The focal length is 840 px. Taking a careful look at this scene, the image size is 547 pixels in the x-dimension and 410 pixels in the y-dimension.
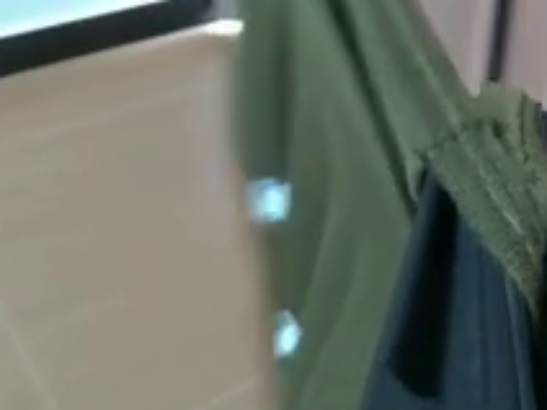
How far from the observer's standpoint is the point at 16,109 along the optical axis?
181.3cm

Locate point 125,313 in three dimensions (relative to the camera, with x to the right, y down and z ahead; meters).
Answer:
(-0.215, 0.164, 1.354)

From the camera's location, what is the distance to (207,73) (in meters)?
1.887

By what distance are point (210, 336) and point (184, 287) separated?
0.400 feet

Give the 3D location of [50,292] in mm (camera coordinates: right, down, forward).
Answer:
(-331, 134, 1396)

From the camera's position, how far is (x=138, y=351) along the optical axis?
1290 millimetres

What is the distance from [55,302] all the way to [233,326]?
276mm

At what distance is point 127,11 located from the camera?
203.6 cm

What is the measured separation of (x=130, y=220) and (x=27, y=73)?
0.560 meters

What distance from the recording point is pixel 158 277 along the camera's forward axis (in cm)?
141.2

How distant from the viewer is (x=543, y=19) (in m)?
1.140

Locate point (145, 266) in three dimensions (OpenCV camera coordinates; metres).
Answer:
(-0.196, 0.100, 1.432)

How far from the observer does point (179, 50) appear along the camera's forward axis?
195.5 centimetres

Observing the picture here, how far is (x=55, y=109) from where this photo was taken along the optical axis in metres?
1.816

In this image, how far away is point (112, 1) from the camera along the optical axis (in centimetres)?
202.0
